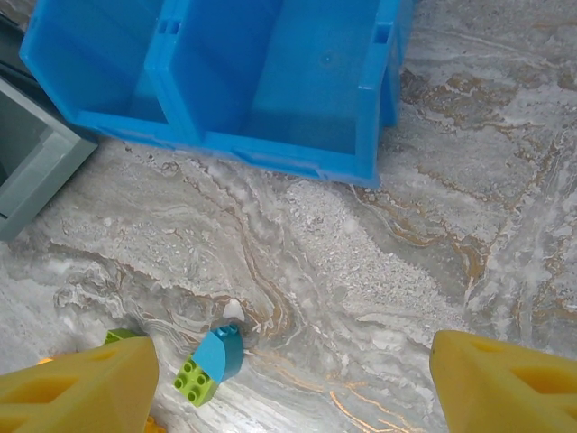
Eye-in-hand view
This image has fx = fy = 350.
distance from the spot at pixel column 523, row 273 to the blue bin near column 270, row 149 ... 20 cm
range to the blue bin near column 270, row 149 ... 25 cm
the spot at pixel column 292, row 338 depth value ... 29 cm
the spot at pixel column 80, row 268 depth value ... 38 cm
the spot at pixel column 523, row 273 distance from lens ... 24 cm
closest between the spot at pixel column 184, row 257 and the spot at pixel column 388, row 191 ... the spot at pixel column 388, row 191
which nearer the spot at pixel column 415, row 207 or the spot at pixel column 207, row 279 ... the spot at pixel column 415, row 207
